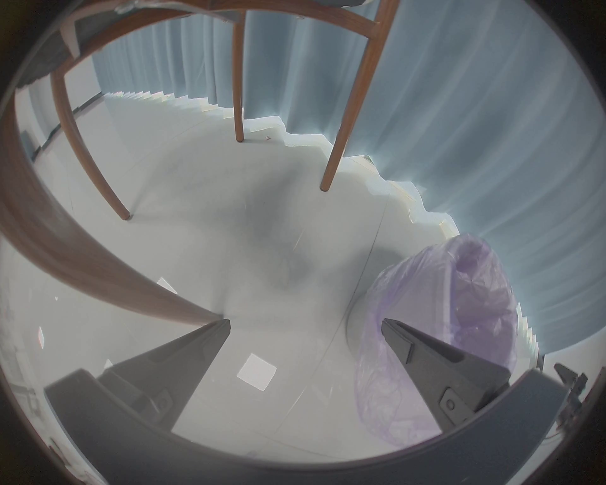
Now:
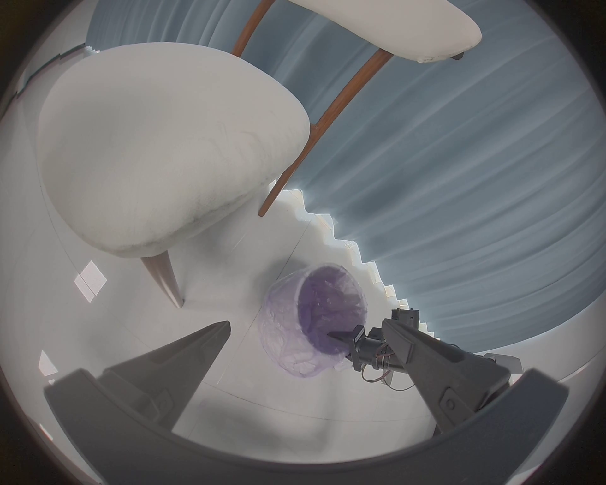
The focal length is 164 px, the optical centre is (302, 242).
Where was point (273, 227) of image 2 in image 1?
[344, 204]
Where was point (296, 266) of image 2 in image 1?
[385, 255]
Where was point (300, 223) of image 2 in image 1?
[376, 198]
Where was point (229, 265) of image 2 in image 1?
[288, 261]
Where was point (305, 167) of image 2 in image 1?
[369, 120]
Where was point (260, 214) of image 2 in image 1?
[324, 188]
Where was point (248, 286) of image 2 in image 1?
[320, 290]
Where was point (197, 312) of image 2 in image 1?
[243, 333]
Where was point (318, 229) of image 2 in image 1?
[401, 203]
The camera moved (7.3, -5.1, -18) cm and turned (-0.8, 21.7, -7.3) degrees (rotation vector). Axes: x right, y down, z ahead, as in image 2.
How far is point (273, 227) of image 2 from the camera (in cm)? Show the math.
Match in image 1: (344, 204)
Lens distortion: small
Without the rotation = (344, 204) rotated by (0.8, -21.7, 7.3) degrees = (286, 204)
Disparity in y = 204 − 227 = -23 px
Pixels from centre = 204 − 242 = -38 px
Depth = (focal length × move down − pixels from centre × move ahead) / disparity = (164 × (-5.1) − (-38) × (-18)) / (-23) = (-836.4 − 684) / (-23) = -1520.4 / (-23) = 66.1 cm
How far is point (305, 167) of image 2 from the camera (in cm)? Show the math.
Match in image 1: (369, 120)
Lens distortion: too large to triangulate
Estimated depth ≈ 62.5 cm
